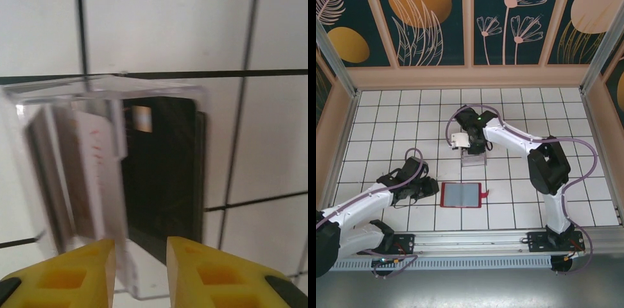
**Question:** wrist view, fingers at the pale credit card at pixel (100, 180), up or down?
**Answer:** up

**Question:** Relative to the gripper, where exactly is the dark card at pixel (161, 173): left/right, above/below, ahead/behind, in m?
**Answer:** right 0.01 m / up 0.02 m / forward 0.03 m

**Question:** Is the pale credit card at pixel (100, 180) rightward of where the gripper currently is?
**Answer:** no

